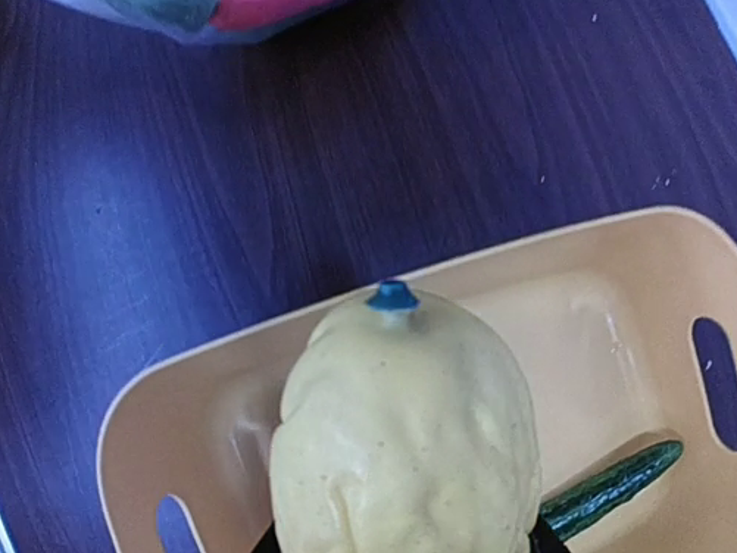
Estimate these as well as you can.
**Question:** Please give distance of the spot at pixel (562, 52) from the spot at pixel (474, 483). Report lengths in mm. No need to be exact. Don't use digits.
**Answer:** Three hundred fifty millimetres

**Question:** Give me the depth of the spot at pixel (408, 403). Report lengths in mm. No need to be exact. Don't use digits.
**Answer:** Sixty-six millimetres

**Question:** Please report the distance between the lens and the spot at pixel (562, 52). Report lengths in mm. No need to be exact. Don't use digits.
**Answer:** Three hundred twenty-five millimetres

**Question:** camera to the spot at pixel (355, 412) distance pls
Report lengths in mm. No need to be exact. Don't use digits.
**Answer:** Sixty-seven millimetres

